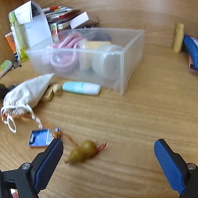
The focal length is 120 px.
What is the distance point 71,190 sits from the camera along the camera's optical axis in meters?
0.108

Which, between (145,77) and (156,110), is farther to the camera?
(145,77)

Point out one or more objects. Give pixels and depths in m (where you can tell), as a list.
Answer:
- blue packet (40,138): 0.155 m
- white drawstring pouch (29,94): 0.184 m
- clear plastic bin (130,54)
- green gourd charm (82,151): 0.130 m
- mint tube (81,88): 0.217 m

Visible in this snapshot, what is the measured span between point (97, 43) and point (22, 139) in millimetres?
229

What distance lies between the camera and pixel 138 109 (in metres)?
0.182

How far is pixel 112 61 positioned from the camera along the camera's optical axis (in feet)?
0.567

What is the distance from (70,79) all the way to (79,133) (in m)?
0.135

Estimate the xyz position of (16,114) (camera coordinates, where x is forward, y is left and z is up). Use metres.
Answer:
(0.168, 0.135, -0.023)

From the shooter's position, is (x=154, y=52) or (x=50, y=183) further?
(x=154, y=52)

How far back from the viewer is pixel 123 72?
7.10 inches

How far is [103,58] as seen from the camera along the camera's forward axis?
177mm

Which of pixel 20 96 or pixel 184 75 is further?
pixel 184 75

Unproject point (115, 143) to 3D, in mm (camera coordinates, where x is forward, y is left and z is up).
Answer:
(147, -21, -56)

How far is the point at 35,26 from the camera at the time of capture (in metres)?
0.343

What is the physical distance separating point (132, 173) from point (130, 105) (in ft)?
0.344

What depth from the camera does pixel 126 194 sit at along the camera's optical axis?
0.325 feet

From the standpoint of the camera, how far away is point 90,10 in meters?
0.371

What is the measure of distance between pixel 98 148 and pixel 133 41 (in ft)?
0.581
